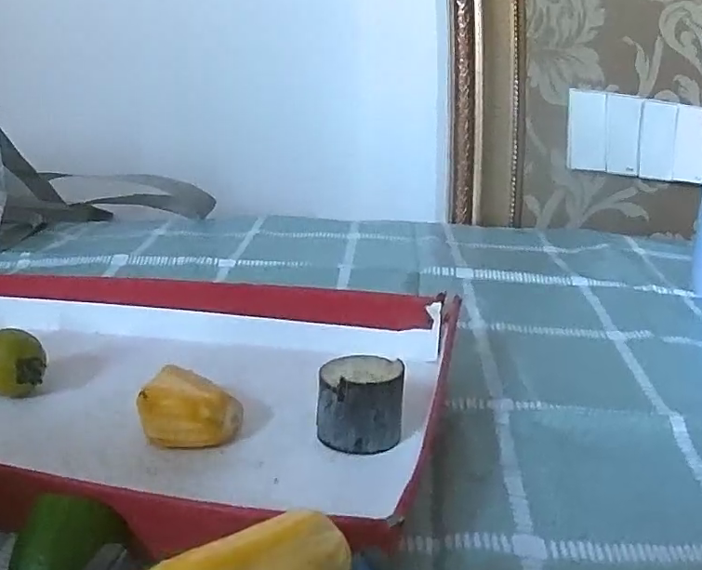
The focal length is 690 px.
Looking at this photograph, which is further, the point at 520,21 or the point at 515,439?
the point at 520,21

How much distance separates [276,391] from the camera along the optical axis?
0.320 metres

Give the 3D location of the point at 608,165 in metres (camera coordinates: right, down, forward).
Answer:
(0.289, -0.140, 0.734)

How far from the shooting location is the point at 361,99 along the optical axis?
809 mm

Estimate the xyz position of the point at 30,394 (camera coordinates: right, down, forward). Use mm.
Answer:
(-157, 51, 311)

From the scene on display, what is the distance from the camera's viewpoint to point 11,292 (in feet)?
1.315

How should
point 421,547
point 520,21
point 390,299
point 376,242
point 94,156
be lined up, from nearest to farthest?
1. point 421,547
2. point 390,299
3. point 376,242
4. point 520,21
5. point 94,156

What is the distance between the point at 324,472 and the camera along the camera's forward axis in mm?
260

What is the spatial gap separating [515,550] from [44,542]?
154 millimetres

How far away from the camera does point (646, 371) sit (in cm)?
36.7

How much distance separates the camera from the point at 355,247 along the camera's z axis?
1.907 feet

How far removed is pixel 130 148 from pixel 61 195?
0.194 m

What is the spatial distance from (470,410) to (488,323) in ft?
0.391

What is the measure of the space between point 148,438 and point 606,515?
0.615 feet

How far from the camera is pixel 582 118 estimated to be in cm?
72.1

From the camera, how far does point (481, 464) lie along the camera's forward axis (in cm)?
27.3

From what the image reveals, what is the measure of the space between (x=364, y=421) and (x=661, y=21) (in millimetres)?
651

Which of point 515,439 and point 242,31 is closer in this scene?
point 515,439

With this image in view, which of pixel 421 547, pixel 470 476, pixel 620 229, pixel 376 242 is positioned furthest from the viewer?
pixel 620 229

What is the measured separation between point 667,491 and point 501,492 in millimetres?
73

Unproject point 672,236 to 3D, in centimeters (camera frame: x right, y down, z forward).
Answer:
(37.8, -6.7, 75.3)

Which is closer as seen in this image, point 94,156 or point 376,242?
point 376,242

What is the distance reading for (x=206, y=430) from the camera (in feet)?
0.880
